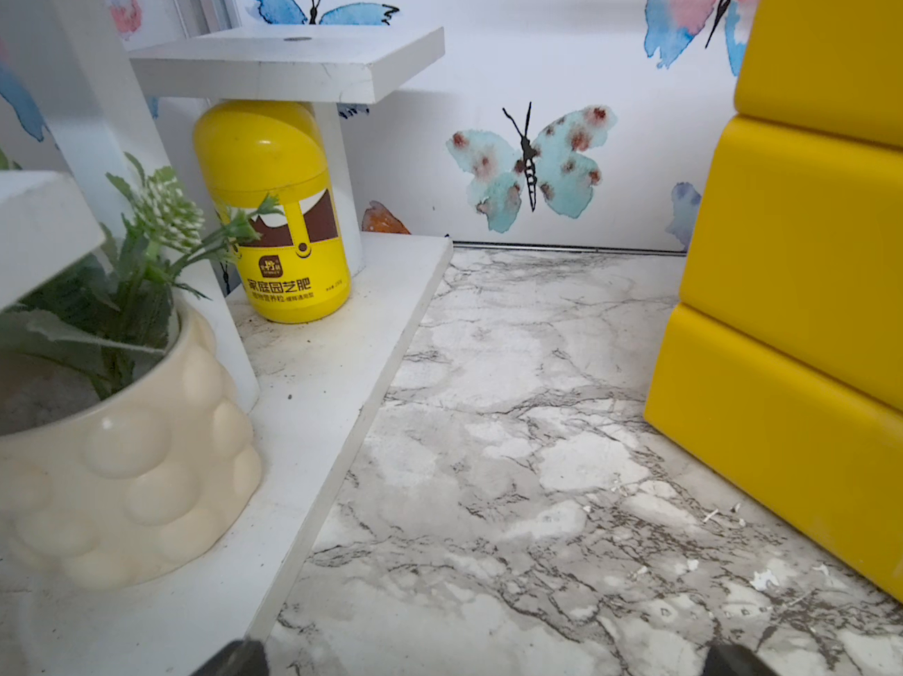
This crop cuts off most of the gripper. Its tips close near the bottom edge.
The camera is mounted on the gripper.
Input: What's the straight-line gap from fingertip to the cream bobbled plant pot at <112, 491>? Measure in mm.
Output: approximately 151 mm
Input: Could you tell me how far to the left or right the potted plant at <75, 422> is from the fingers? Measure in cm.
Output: left: 13.1 cm
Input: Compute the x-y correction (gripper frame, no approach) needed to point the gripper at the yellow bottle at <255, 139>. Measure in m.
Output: left: 0.125 m, then up: 0.092 m
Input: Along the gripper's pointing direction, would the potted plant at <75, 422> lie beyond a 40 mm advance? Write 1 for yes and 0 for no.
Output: 1
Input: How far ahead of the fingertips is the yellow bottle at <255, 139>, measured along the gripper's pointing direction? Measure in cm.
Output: approximately 22.9 cm
